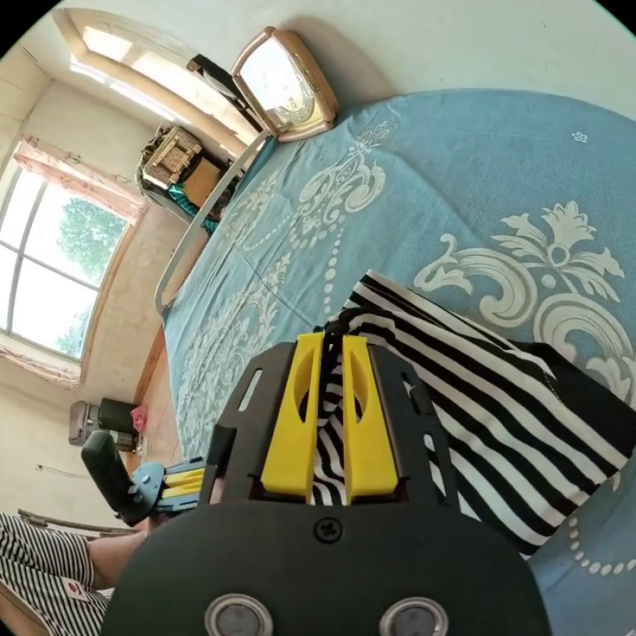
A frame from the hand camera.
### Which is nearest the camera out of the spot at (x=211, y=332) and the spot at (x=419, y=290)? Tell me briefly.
The closer one is the spot at (x=419, y=290).

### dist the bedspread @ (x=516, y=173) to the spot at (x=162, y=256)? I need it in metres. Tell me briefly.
That's roughly 4.08 m.

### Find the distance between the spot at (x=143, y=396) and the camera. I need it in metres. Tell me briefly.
Its depth is about 3.72 m.

